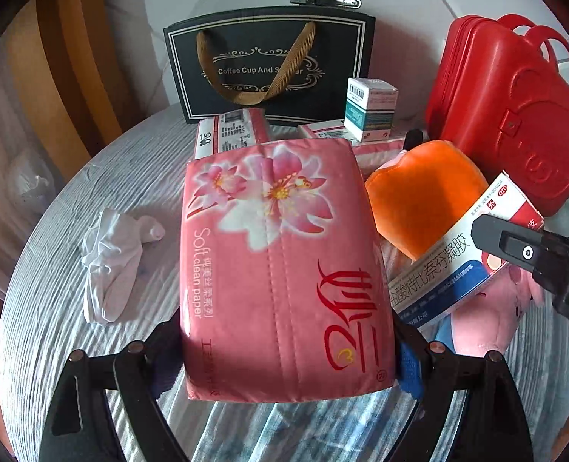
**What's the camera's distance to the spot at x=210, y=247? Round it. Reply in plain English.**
Depth: 9 cm.

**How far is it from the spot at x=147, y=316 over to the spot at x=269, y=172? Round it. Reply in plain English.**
16 cm or so.

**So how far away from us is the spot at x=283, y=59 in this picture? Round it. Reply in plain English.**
Estimated at 22 cm.

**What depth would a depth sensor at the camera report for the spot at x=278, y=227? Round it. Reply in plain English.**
Maybe 9 cm.

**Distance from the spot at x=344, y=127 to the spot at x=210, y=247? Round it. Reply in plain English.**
Close to 20 cm.

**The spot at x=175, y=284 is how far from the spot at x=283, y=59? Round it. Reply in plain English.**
~27 cm

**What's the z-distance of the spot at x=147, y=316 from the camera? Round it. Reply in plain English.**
Approximately 16 cm.

